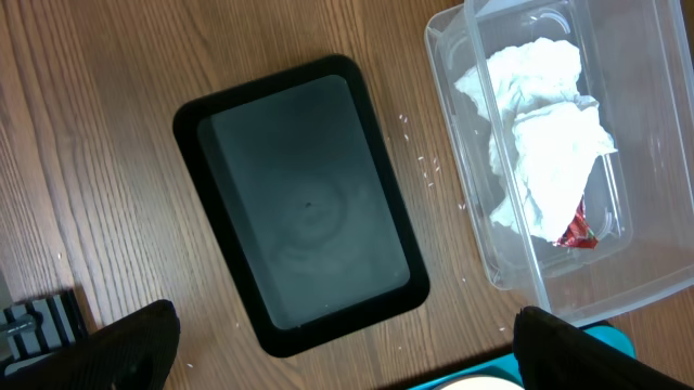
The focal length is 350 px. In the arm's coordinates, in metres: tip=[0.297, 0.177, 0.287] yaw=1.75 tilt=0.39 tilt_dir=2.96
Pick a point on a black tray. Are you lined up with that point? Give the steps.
Black tray: pixel (304, 206)
Spot straight below the gripper: (308, 202)
Error right in the image ≈ -0.005 m
Error up in the image ≈ -0.004 m
Image right, in the arm's axes = (cos(yaw), sin(yaw)) = (cos(1.75), sin(1.75)) = (-0.178, 0.984)
Image up, in the arm's axes = (-sin(yaw), cos(yaw)) = (-0.984, -0.178)
Move = error right × image right + error up × image up = -0.005 × (-0.178, 0.984) + (-0.004) × (-0.984, -0.178) = (0.005, -0.004) m
New position = tip + move = (0.297, 0.177) + (0.005, -0.004) = (0.302, 0.173) m
Distance to move = √(0.005² + (-0.004)²) = 0.006 m
Lined up (within 0.02 m)? 0.006 < 0.02, so yes
